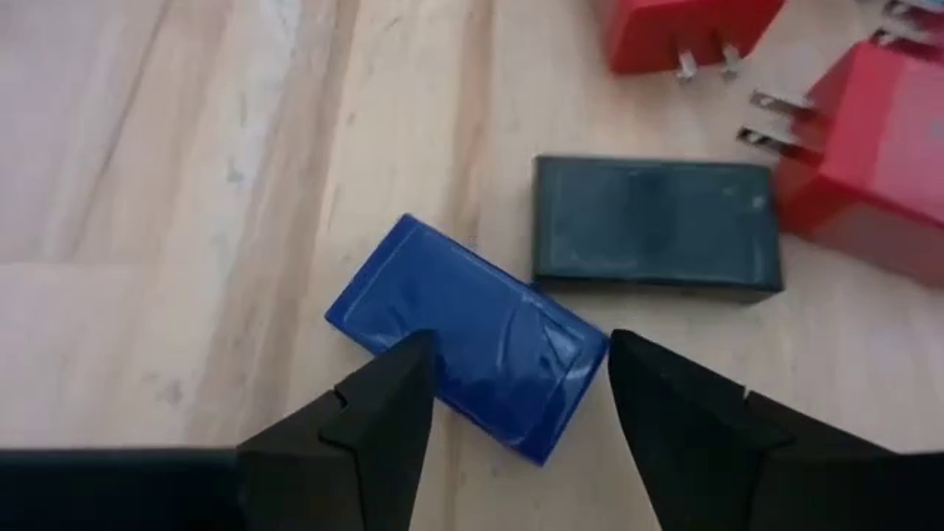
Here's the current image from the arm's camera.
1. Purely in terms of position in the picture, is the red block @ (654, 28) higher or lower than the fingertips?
higher
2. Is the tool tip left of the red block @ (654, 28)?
yes
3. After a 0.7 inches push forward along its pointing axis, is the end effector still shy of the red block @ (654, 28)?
yes
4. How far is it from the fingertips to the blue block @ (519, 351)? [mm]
14 millimetres
